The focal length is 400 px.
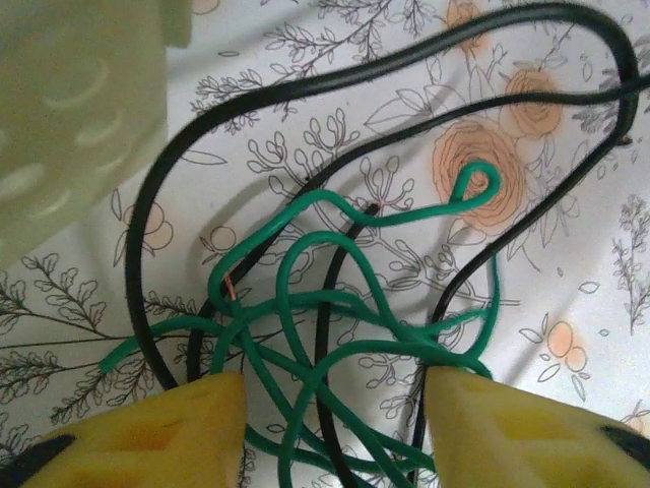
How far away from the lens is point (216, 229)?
107 mm

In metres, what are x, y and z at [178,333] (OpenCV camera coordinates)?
(-0.038, 0.023, 0.101)

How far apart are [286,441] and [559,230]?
0.120 meters

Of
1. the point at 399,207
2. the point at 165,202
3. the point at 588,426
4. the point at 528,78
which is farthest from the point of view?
the point at 528,78

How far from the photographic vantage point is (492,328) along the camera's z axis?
5.07 inches

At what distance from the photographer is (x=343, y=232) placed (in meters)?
0.118

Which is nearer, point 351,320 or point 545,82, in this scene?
point 351,320

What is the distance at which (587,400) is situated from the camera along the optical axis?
0.458ft

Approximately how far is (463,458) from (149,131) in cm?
10.1

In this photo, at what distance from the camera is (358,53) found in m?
0.127

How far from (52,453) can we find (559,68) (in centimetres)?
19.3

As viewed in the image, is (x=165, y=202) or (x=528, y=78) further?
(x=528, y=78)

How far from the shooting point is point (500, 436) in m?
0.062

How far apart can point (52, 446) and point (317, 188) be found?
8.3cm

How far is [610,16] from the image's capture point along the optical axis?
0.556ft

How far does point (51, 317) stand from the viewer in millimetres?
92

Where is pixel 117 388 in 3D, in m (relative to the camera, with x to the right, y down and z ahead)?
(-0.051, 0.035, 0.095)
